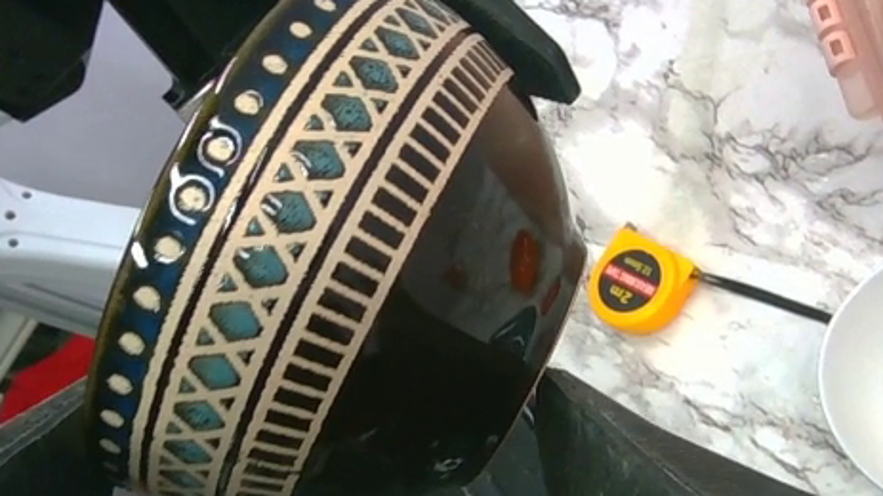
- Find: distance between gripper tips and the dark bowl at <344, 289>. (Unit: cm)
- It measures 5.2 cm.
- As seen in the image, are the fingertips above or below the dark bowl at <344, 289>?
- The fingertips appear below the dark bowl at <344, 289> in the image.
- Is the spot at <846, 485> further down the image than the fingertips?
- Yes.
